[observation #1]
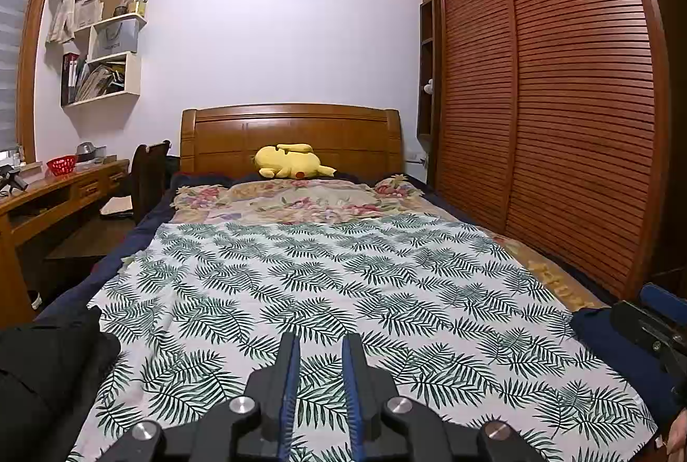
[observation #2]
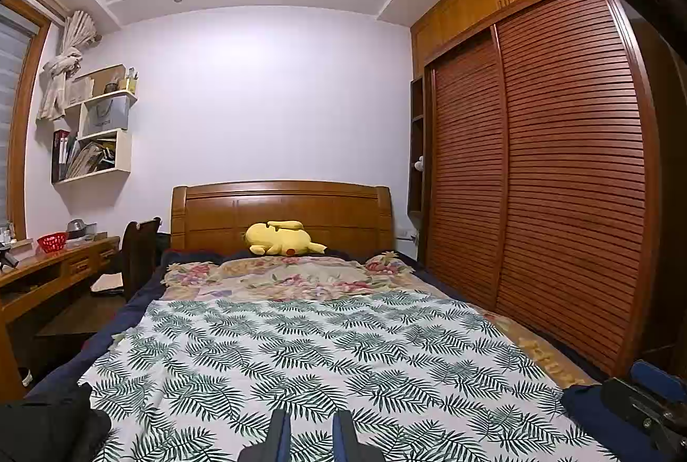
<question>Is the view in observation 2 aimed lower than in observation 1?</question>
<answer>no</answer>
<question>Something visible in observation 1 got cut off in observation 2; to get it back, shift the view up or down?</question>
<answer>down</answer>
